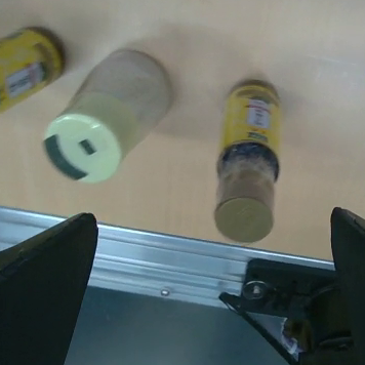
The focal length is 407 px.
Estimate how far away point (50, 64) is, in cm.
29.4
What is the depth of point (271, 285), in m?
0.431
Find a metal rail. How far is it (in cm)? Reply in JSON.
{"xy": [153, 258], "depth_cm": 42.2}
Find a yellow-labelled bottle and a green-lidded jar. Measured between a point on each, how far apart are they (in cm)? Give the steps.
Yellow-labelled bottle: pixel (248, 160), depth ≈ 21.8 cm
Green-lidded jar: pixel (101, 124), depth ≈ 22.7 cm
Difference in the image plane ≈ 8.4 cm
Depth difference = 22.7 - 21.8 = 0.9 cm
Total distance = sqrt(difference in the image plane^2 + depth difference^2) = sqrt(8.4^2 + 0.9^2) = 8.4 cm
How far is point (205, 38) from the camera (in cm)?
30.1
